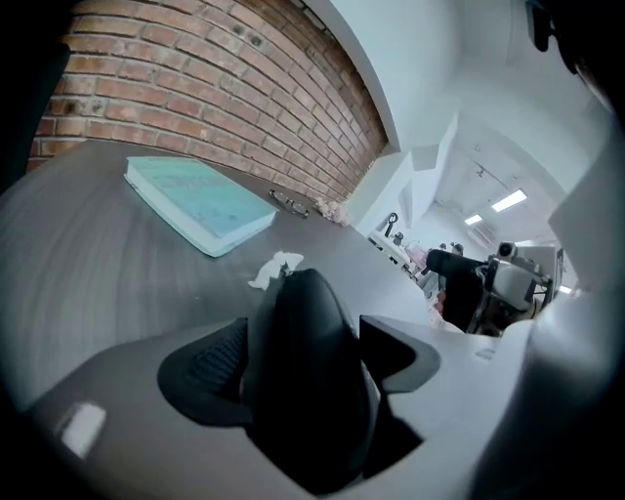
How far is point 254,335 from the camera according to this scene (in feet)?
0.384

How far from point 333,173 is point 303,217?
557 millimetres

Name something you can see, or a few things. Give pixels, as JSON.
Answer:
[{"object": "case", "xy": [307, 360]}]

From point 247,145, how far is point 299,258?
494 mm

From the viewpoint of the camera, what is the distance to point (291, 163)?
0.633m

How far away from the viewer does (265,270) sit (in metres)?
0.186

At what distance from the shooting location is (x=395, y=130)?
69.1 cm

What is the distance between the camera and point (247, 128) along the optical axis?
0.414 meters

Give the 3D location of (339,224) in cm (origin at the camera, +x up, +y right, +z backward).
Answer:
(11.2, 14.9, -70.6)

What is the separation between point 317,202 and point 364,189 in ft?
2.154

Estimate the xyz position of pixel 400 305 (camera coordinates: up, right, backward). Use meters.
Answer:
(-0.161, 0.254, -0.353)

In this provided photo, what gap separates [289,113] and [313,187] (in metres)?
0.428

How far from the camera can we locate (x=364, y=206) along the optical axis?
108.0 centimetres

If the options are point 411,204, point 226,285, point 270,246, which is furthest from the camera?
point 411,204

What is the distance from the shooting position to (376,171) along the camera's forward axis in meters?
1.008

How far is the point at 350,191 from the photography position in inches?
43.21

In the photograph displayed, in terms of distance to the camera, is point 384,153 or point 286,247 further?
point 384,153

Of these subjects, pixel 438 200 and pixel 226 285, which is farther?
pixel 438 200
